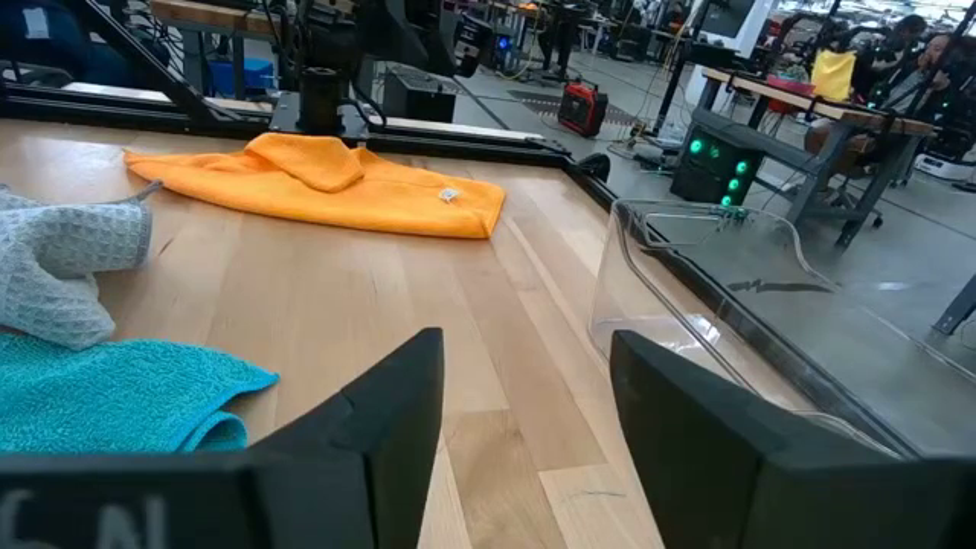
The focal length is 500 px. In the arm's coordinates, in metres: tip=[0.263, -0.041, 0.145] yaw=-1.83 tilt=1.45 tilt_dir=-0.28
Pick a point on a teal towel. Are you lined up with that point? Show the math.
Teal towel: pixel (130, 395)
Where the gripper would land if it went straight down: below the picture
Gap right in the picture ≈ -0.176 m
Gap up in the picture ≈ 0.109 m
Picture right, in the arm's axes = (cos(yaw), sin(yaw)) = (cos(-1.83), sin(-1.83)) = (-0.256, -0.967)
Picture up, in the arm's axes = (-sin(yaw), cos(yaw)) = (0.967, -0.256)
Move = gap right · picture right + gap up · picture up = -0.176 · (-0.256, -0.967) + 0.109 · (0.967, -0.256) = (0.150, 0.142) m
New position = tip + move = (0.263, -0.041) + (0.150, 0.142) = (0.413, 0.101) m
Length of the move = √(0.150² + 0.142²) = 0.207 m
Lined up (within 0.02 m)? 0.207 ≥ 0.02, so no
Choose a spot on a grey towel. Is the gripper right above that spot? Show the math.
Grey towel: pixel (66, 243)
Where the gripper would land if it went straight down: below the picture
Gap right in the picture ≈ -0.240 m
Gap up in the picture ≈ 0.167 m
Picture right, in the arm's axes = (cos(yaw), sin(yaw)) = (cos(-1.83), sin(-1.83)) = (-0.256, -0.967)
Picture up, in the arm's axes = (-sin(yaw), cos(yaw)) = (0.967, -0.256)
Move = gap right · picture right + gap up · picture up = -0.240 · (-0.256, -0.967) + 0.167 · (0.967, -0.256) = (0.223, 0.189) m
New position = tip + move = (0.263, -0.041) + (0.223, 0.189) = (0.486, 0.148) m
Length of the move = √(0.223² + 0.189²) = 0.292 m
Lined up (within 0.02 m)? 0.292 ≥ 0.02, so no
